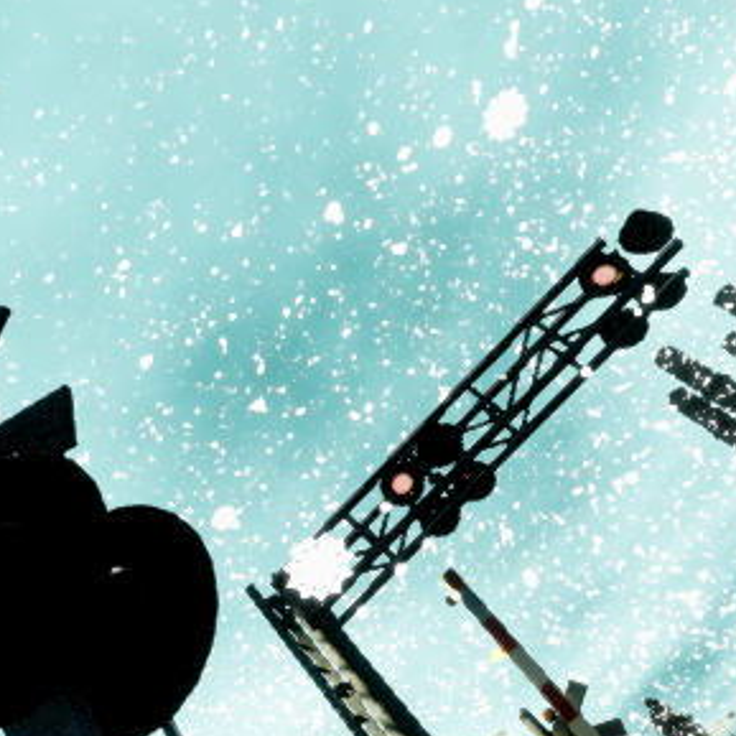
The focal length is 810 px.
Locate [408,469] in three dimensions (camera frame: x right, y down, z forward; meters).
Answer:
(0.50, 1.55, 12.21)

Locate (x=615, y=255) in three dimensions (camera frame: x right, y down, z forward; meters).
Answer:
(3.38, -1.53, 12.64)

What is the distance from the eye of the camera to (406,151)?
4476 millimetres

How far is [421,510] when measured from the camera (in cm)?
1238

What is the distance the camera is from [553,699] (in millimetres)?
12148

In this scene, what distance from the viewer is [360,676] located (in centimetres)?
1176

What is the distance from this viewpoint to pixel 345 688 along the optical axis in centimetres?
1164

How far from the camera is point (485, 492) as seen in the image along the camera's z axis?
13.4 m

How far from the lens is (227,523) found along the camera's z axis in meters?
2.93

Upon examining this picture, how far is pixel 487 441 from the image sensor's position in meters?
12.5

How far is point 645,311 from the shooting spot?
524 inches
